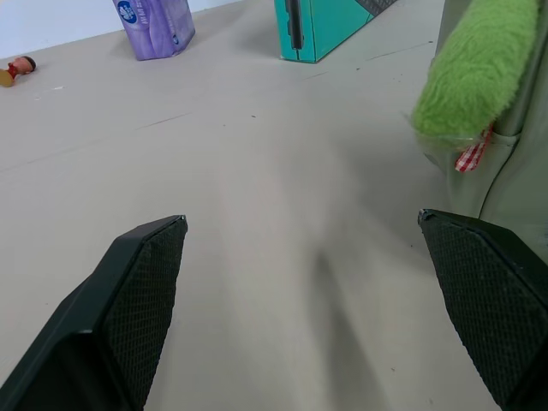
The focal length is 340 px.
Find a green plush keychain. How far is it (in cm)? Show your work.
Location: (478, 68)
Edge pixels: (438, 55), (518, 86)
Size in pixels = sqrt((518 - 438)^2 + (86 - 55)^2) = 86 px
Actual size ≈ 2.2 cm
Depth = focal length * actual size / size in pixels = 340 * 2.2 / 86 = 8.7 cm
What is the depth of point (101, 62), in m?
0.475
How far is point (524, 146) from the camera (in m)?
0.107
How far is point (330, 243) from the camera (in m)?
0.178
